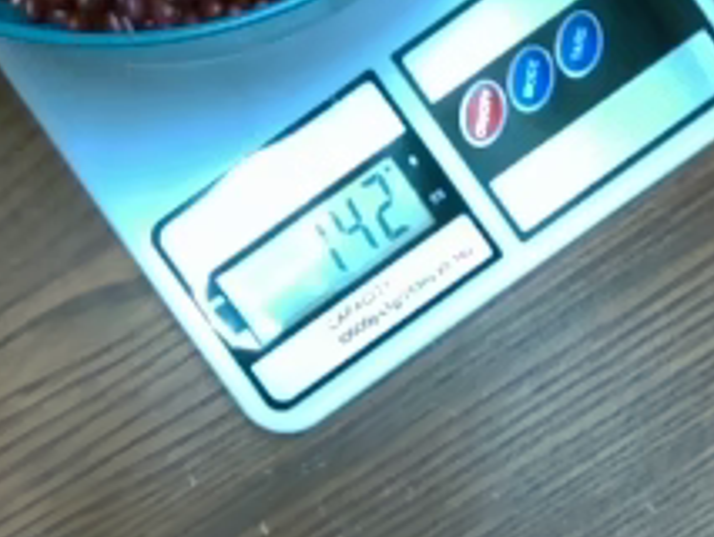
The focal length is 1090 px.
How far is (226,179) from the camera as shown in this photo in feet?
0.876

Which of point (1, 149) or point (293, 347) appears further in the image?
point (1, 149)

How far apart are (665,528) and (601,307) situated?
0.058 metres

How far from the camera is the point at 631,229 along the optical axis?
0.285 metres

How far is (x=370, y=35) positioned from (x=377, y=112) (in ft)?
0.062

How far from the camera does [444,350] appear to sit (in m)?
0.282

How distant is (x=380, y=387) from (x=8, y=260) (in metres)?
0.104

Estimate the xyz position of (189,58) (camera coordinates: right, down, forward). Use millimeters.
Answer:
(-41, -51, 267)

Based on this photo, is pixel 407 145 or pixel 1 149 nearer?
pixel 407 145

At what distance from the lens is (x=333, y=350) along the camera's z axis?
26.7 cm

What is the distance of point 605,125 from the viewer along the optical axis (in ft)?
0.892

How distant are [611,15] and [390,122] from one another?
0.060 meters

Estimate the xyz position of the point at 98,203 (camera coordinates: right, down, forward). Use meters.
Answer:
(-0.064, -0.016, 0.267)

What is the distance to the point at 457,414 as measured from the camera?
28.1 centimetres

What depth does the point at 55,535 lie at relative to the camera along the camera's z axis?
0.913 ft

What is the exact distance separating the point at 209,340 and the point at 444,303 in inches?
2.29

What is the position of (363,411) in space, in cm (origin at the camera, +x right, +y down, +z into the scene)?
(0.1, 3.7, 28.1)

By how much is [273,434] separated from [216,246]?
0.052 meters

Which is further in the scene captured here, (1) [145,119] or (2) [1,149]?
(2) [1,149]

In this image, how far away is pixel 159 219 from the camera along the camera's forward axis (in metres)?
0.266

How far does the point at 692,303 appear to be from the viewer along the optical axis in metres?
0.283
